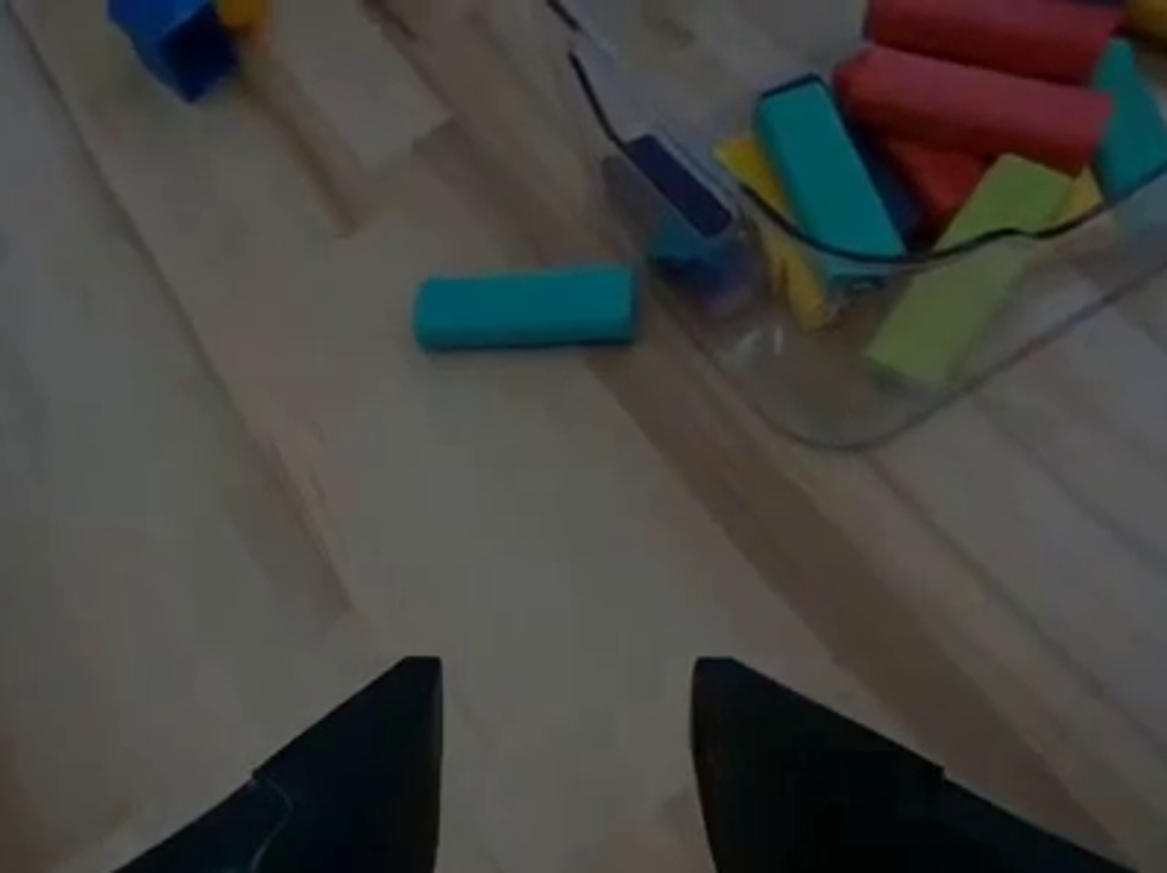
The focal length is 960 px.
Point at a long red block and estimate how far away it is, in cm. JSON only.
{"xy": [939, 103], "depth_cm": 30.2}
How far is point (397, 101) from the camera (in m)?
0.399
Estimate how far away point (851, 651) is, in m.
0.273
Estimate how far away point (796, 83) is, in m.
0.336
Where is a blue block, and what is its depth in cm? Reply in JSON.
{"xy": [538, 309], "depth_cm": 32.6}
